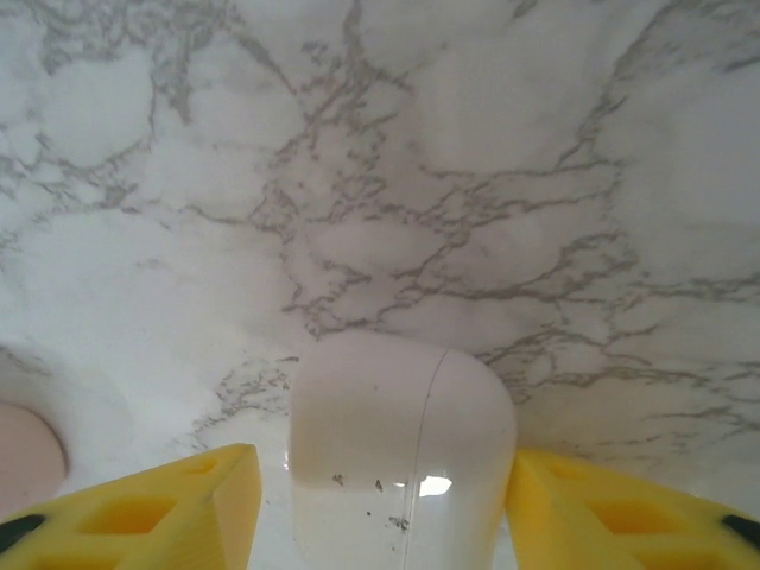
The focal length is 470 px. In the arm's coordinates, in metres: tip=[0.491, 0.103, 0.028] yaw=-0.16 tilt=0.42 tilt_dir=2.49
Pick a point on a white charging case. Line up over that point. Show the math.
White charging case: pixel (405, 439)
Spot straight below the gripper: (386, 461)
Gap right in the picture ~ 0.006 m
Gap up in the picture ~ 0.012 m
Picture right, in the arm's axes = (cos(yaw), sin(yaw)) = (cos(-0.16), sin(-0.16)) = (0.987, -0.159)
Picture up, in the arm's axes = (-sin(yaw), cos(yaw)) = (0.159, 0.987)
Move = gap right * picture right + gap up * picture up = 0.006 * (0.987, -0.159) + 0.012 * (0.159, 0.987) = (0.008, 0.011) m
Goal = tip + move = (0.491, 0.103) + (0.008, 0.011) = (0.499, 0.114) m
Distance to move = sqrt(0.008**2 + 0.011**2) = 0.014 m
Lined up before moving (within 0.02 m)? 0.014 < 0.02, so yes
